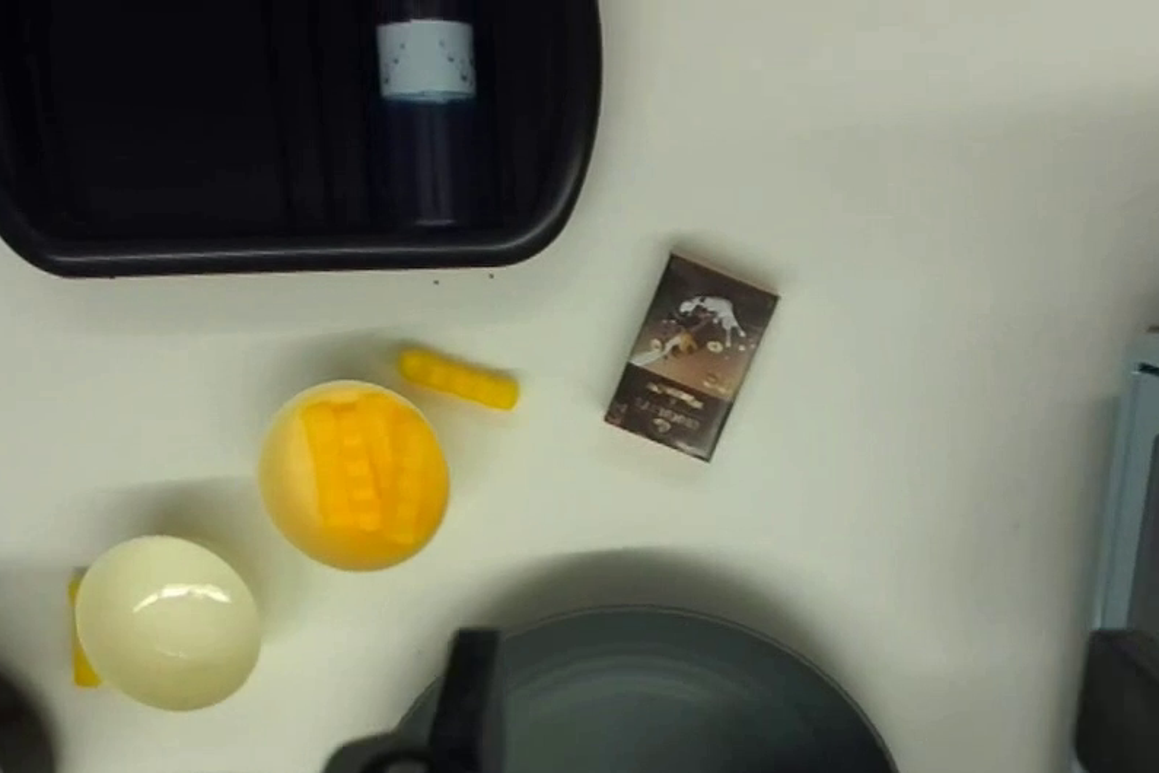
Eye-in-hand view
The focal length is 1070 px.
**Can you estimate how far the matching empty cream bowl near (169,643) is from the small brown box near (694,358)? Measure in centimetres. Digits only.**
27.0

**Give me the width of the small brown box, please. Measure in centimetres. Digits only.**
4.8

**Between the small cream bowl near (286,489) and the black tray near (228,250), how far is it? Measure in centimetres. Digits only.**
9.8

